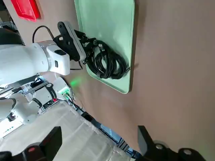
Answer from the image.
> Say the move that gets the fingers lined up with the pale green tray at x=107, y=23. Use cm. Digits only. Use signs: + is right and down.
(0.6, -21.9)
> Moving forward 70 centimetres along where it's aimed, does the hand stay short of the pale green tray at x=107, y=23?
nope
